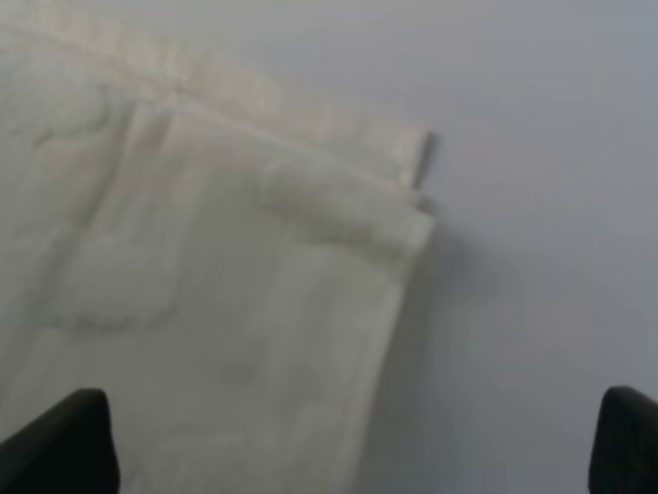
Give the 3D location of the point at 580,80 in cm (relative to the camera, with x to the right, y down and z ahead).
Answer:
(9.4, -6.4, 24.0)

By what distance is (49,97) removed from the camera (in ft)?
0.665

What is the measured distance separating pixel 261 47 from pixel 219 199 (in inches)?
2.20

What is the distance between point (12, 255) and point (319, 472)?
11.7 cm

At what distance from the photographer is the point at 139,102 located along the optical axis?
0.206 meters

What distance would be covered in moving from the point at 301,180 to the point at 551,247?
0.095m

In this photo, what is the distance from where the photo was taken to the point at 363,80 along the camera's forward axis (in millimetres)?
224

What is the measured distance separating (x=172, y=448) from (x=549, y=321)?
13.5 centimetres

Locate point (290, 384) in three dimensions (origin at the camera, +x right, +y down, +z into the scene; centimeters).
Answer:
(-1.3, 4.4, 20.3)

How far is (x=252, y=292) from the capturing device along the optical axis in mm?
205

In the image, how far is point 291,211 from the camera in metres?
0.209

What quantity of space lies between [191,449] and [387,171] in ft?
0.366

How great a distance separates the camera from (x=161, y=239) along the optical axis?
7.97 inches

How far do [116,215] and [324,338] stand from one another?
7.8 cm

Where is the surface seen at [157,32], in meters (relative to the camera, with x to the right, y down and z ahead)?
(-0.058, -0.073, 0.212)

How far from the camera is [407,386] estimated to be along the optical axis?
21.3 cm

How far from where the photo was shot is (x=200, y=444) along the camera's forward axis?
0.191 meters

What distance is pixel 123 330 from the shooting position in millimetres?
197
